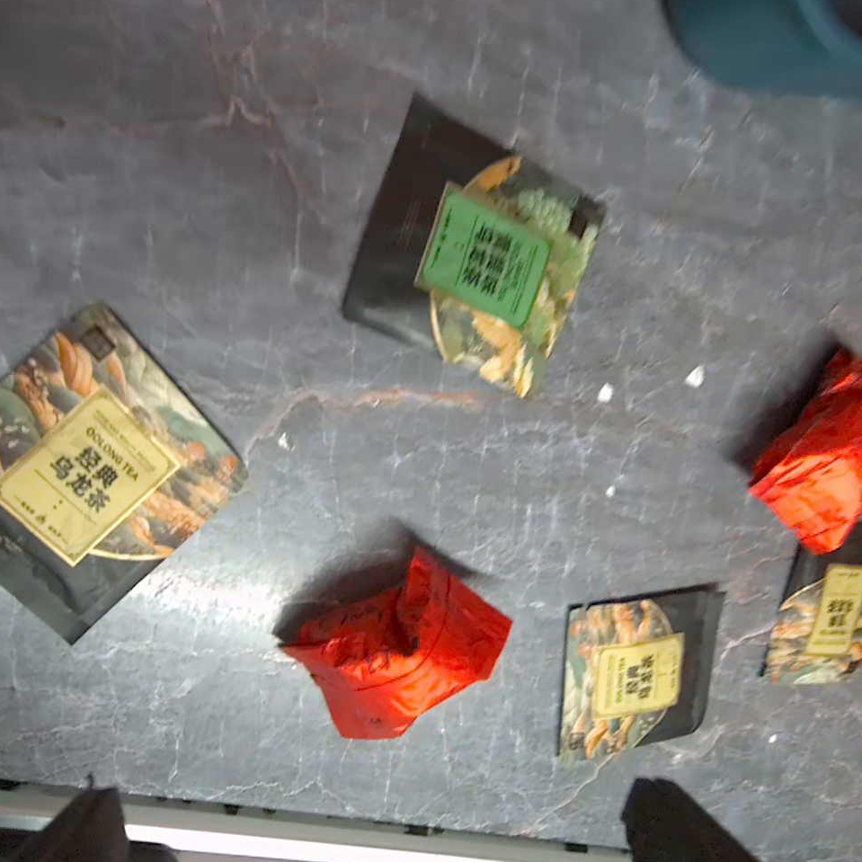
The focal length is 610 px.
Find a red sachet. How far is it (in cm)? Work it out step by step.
Position in the image: (398, 649)
Edges: (325, 699), (478, 596)
Size in pixels = sqrt((478 - 325)^2 + (699 - 596)^2) = 184 px
Physical size ≈ 7.3 cm
Depth = focal length * physical size / size in pixels = 610 * 7.3 / 184 = 24.2 cm
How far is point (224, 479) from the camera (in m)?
0.228
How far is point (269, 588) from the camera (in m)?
0.247
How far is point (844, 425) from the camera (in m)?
0.270
